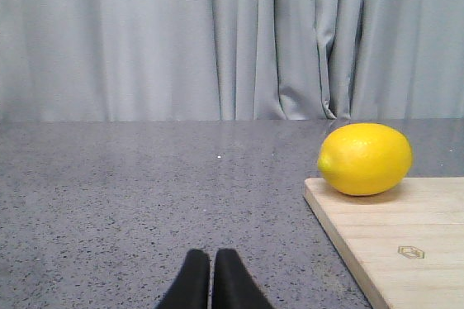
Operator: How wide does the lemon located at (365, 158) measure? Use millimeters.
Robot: Somewhere near 81 millimeters.
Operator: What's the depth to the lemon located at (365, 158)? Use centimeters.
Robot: Close to 34.0 centimeters.
